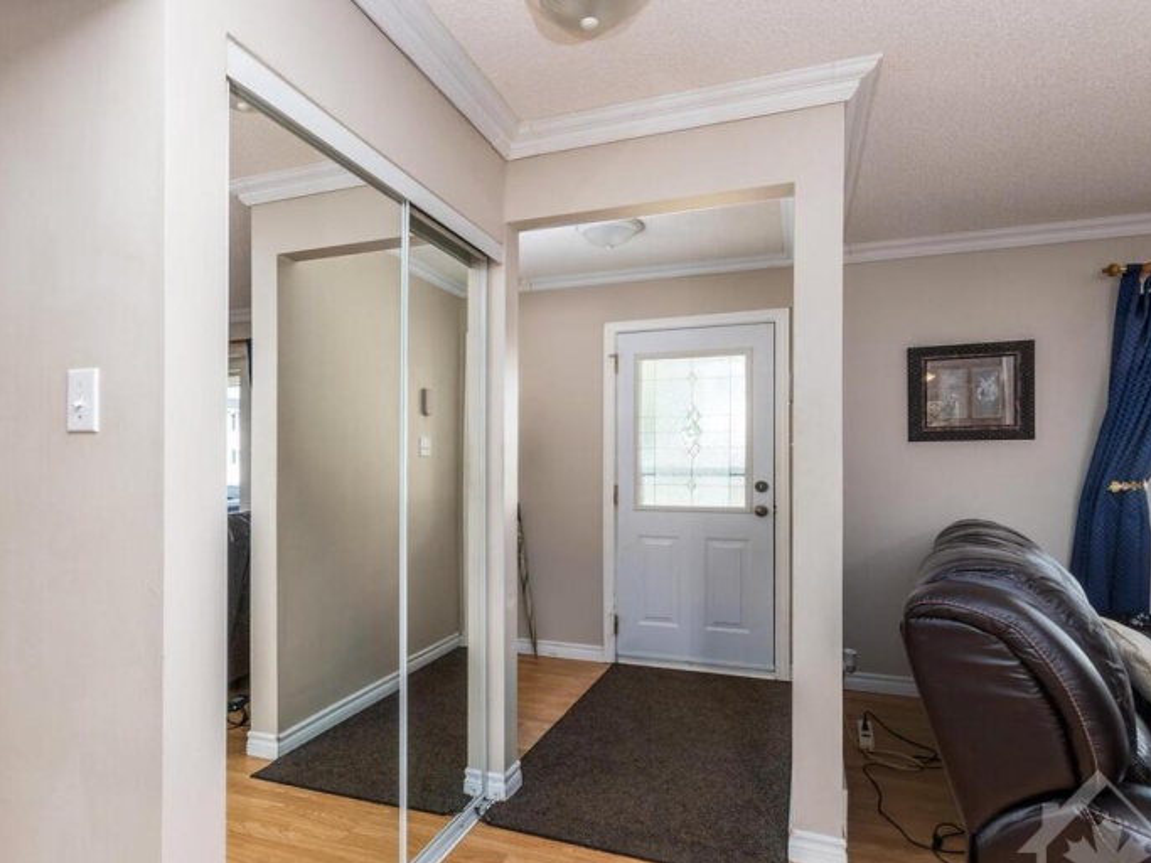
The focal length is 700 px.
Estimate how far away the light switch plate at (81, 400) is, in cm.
126.0
